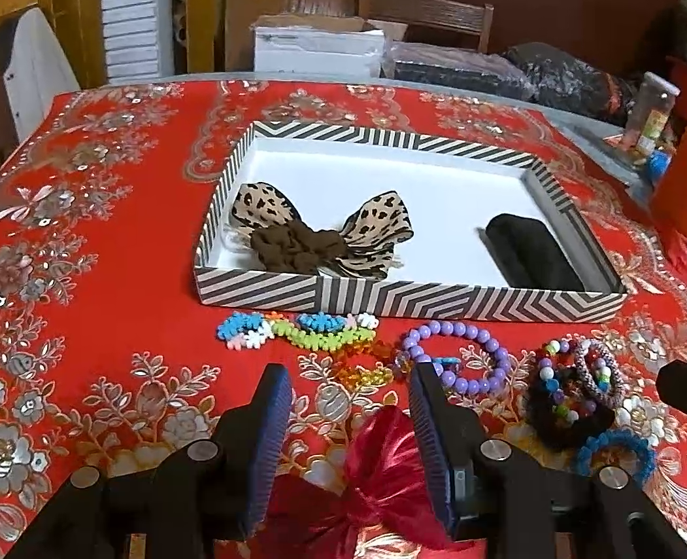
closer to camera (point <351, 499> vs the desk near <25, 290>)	point <351, 499>
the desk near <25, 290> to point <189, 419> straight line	190 mm
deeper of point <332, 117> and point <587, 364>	point <332, 117>
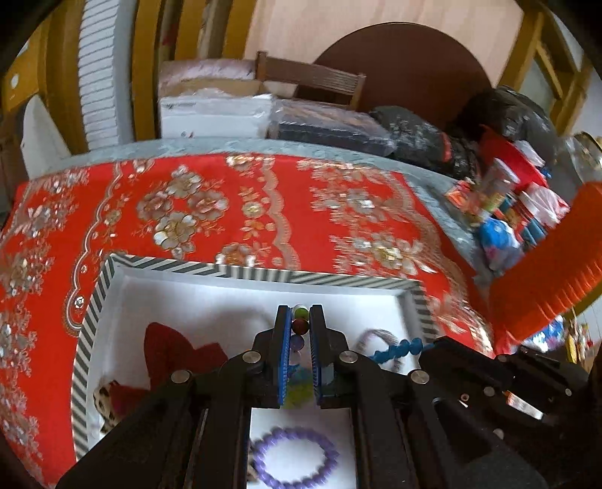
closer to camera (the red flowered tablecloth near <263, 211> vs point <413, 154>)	the red flowered tablecloth near <263, 211>
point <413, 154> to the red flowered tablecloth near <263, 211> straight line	596 mm
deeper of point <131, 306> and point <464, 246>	point <464, 246>
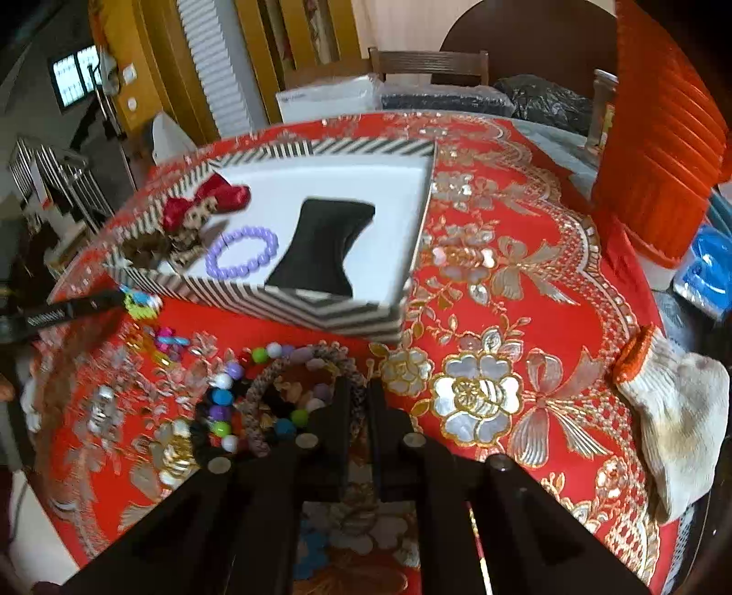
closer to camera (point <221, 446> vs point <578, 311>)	point <221, 446>
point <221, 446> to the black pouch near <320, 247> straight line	126 mm
